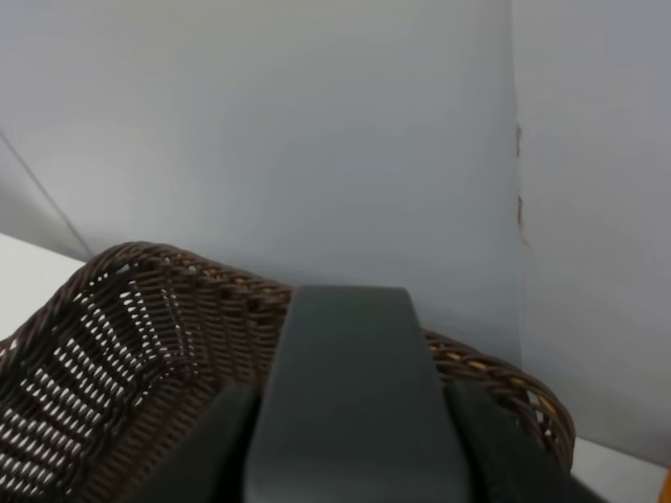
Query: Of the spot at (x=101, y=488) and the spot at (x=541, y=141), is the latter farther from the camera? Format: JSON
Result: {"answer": false}
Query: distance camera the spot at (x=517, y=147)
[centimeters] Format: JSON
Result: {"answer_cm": 25.8}
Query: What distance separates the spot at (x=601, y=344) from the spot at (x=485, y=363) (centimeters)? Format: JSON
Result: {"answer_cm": 6.3}
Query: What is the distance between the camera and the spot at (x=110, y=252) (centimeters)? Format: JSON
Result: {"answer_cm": 40.9}
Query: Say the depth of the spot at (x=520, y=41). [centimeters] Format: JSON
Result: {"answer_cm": 22.1}
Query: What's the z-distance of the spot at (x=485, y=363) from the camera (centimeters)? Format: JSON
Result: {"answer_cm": 30.2}
